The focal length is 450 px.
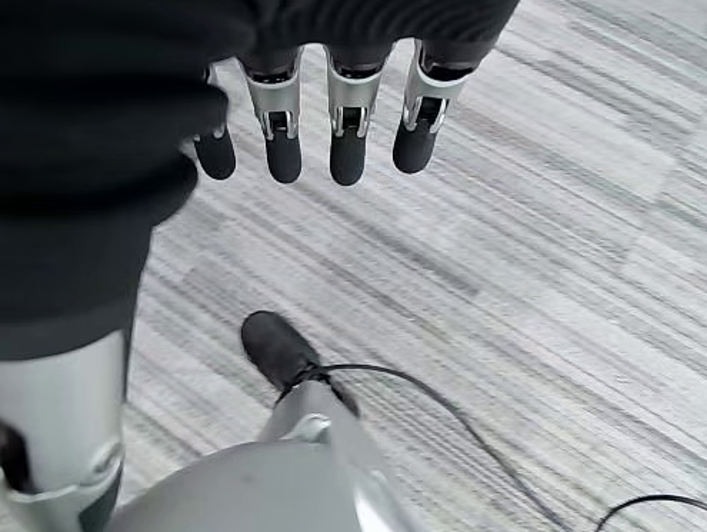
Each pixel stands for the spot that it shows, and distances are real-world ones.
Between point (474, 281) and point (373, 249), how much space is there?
134mm

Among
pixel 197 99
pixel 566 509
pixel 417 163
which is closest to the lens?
pixel 197 99

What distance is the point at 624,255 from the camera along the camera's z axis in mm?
610

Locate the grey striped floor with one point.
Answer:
(617, 202)

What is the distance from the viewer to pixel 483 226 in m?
0.61

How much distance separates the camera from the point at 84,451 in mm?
82

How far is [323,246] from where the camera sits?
586 mm

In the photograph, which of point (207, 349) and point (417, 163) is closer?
point (417, 163)

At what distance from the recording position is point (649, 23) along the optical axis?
0.70m

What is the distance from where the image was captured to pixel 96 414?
0.265ft

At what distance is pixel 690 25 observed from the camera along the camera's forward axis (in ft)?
2.30

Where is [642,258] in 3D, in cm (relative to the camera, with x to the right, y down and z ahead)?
(36.2, -0.9, 61.0)

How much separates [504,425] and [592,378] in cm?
12.1

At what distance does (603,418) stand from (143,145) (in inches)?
24.48

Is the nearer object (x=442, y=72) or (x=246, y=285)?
(x=442, y=72)

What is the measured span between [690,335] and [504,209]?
0.868 feet

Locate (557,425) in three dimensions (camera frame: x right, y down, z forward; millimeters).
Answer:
(237, 187, 549)

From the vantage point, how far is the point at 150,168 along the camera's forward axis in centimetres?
6.1
